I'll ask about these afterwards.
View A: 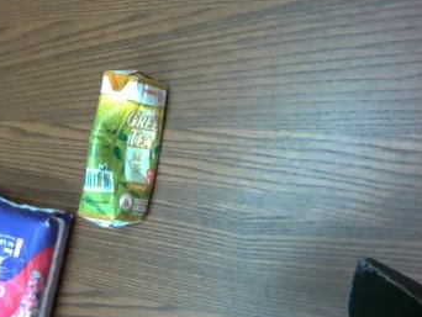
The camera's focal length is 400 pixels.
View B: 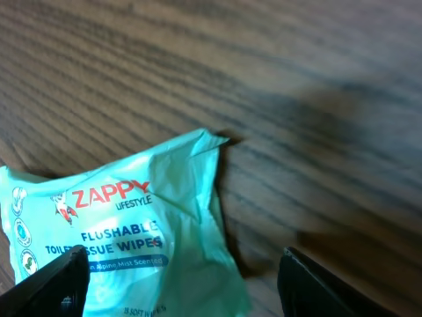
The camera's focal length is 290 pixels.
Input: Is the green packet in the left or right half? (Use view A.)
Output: left
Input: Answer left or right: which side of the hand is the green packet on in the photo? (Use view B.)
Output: left
